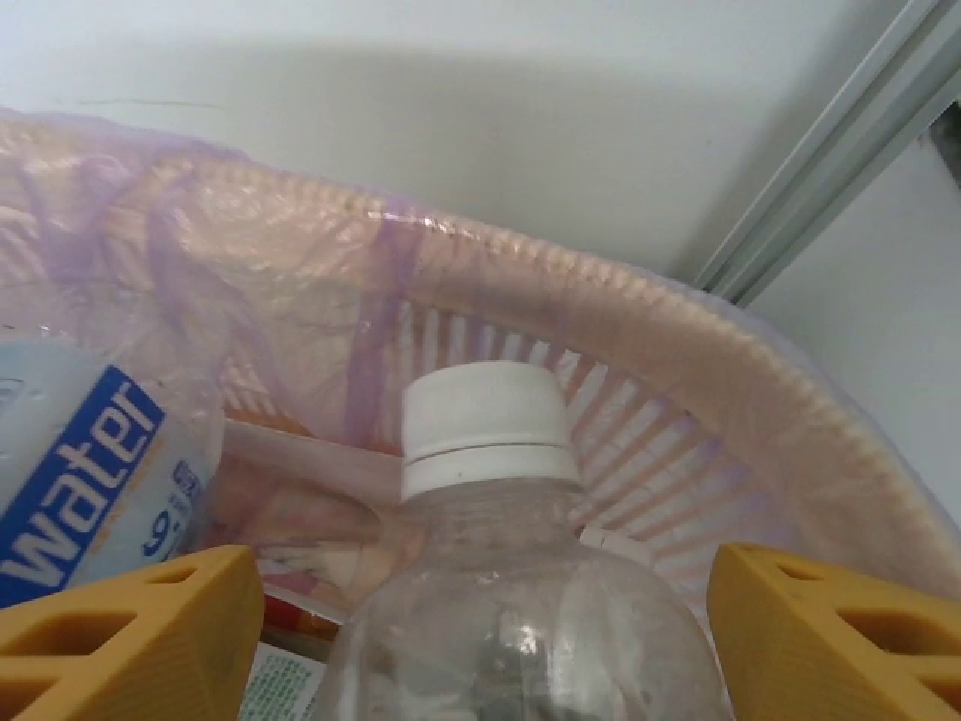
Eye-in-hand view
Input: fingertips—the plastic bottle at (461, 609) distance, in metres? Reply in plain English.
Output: About 0.010 metres.
